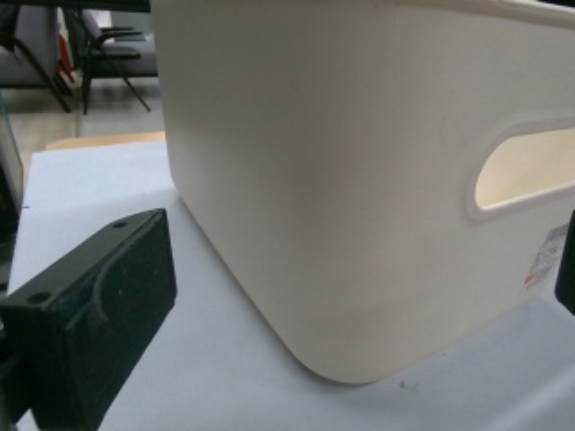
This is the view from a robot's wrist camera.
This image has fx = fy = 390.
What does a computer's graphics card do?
It produces the images that are shown on the screen.

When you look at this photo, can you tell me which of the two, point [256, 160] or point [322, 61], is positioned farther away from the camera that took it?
Point [256, 160]

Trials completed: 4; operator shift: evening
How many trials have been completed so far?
4 trials

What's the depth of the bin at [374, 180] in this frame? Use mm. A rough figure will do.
112 millimeters

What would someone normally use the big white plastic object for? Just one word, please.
Storage

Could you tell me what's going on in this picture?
A close-up view from a gripper shows a white plastic bin on a pale surface, with chairs in the background.

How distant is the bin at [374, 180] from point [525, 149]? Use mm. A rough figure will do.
161 millimeters

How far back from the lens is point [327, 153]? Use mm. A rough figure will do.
112 millimeters

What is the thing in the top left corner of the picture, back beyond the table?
It is a grey chair with dark legs.

